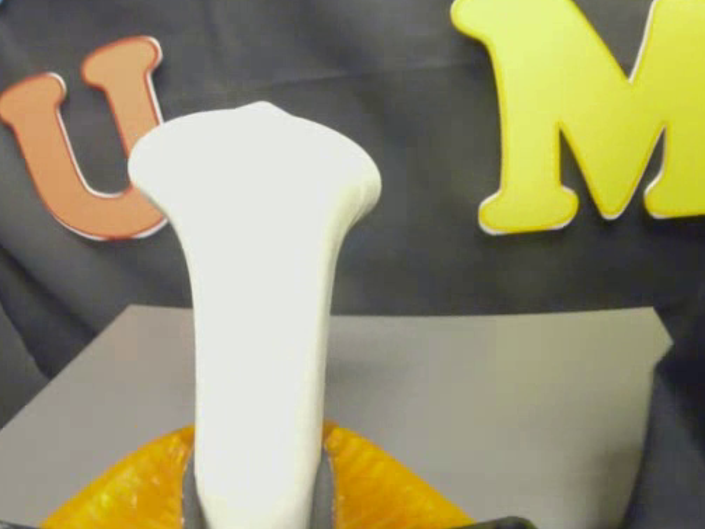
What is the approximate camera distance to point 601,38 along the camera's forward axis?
360 mm

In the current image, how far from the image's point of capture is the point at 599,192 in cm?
43.4

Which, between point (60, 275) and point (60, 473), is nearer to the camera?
point (60, 473)

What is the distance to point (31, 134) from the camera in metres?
0.480

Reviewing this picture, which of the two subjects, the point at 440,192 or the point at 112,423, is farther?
the point at 440,192

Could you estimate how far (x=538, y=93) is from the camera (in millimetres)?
390

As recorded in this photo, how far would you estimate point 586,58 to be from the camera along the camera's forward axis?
364 mm

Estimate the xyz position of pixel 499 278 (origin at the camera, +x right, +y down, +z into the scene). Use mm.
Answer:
(177, 20, 520)

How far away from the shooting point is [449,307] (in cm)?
54.9

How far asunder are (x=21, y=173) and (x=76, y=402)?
47.4 cm

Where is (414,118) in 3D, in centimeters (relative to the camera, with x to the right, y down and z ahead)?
(6.9, -17.1, 44.5)

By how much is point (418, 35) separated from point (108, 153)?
1.332ft

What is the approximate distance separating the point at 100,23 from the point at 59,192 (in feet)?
0.914

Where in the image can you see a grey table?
(502, 393)

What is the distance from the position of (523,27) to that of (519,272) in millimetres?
310

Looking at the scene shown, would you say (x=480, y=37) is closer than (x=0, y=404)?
Yes

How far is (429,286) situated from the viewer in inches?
21.22

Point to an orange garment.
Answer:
[397,498]

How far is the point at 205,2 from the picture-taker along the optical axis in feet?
1.291

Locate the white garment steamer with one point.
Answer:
(257, 322)
